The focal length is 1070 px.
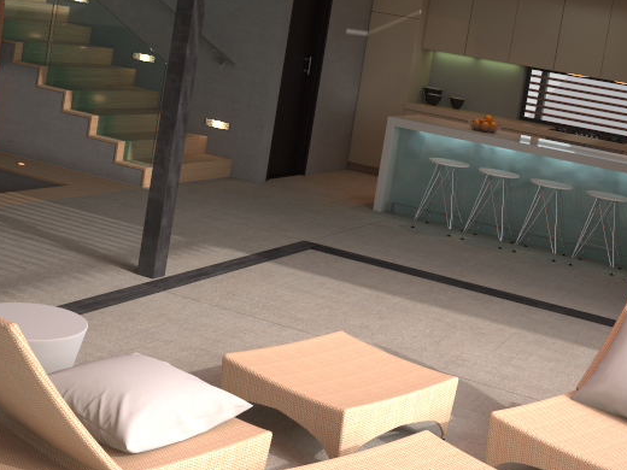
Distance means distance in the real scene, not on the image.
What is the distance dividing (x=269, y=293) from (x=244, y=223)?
1909mm

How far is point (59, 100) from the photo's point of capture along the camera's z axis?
32.2 ft

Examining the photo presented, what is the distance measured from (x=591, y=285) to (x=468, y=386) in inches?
119

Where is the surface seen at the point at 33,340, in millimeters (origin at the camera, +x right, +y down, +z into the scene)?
(-1046, 384, 4210)

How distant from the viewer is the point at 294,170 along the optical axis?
11508 mm

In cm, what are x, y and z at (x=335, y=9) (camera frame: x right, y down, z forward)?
(23, -241, 1125)

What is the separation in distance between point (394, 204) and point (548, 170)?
1.47 m

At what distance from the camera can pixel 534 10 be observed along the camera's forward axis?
1138 cm

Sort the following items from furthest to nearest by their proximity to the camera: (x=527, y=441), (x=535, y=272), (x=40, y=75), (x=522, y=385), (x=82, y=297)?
(x=40, y=75), (x=535, y=272), (x=82, y=297), (x=522, y=385), (x=527, y=441)

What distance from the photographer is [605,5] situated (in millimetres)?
11011

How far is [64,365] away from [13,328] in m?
1.40

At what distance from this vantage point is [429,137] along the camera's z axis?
390 inches

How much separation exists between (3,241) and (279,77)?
13.6 feet

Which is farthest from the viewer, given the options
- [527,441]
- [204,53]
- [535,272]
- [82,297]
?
[204,53]

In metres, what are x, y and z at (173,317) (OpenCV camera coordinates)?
(-0.76, 0.44, 6.06)

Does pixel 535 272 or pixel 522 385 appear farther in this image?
pixel 535 272

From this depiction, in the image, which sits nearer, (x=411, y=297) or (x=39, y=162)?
(x=411, y=297)

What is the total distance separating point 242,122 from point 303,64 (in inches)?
42.0

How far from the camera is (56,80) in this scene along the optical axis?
9929mm

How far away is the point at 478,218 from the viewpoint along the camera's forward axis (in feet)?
30.3

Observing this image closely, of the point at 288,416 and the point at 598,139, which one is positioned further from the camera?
the point at 598,139

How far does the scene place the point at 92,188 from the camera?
9136 millimetres

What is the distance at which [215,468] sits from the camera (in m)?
3.75
